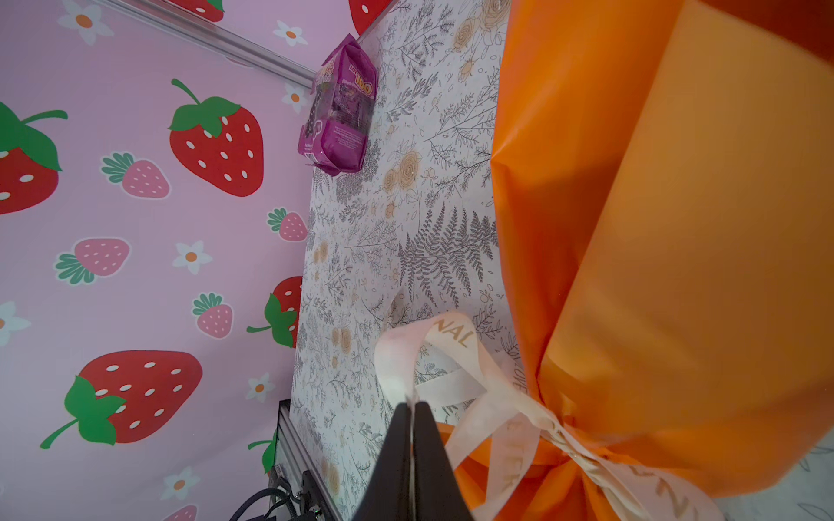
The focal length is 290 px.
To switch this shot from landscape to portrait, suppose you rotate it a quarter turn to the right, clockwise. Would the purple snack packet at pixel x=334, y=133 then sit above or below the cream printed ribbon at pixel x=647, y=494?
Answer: above
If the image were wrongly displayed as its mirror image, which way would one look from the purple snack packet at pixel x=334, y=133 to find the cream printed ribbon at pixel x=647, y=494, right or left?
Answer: left
